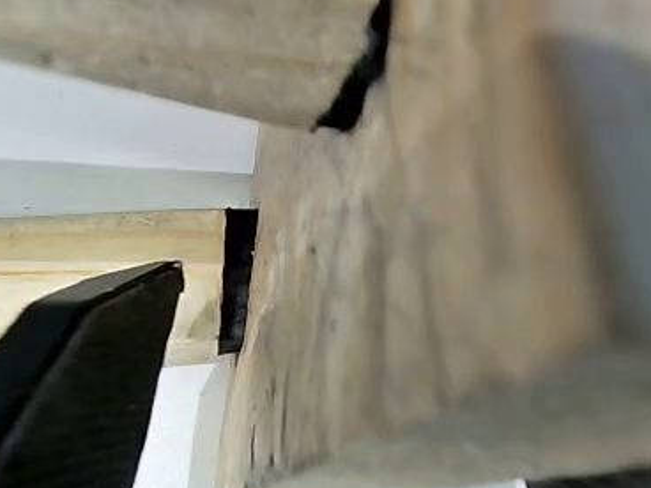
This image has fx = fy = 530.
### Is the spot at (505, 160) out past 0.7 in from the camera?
yes

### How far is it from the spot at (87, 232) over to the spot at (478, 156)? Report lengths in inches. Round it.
5 in

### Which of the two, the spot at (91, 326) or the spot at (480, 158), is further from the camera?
the spot at (91, 326)

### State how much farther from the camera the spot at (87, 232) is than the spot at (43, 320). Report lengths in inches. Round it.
3 in

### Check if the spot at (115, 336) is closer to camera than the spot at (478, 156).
no

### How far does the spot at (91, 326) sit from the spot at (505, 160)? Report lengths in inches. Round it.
2 in

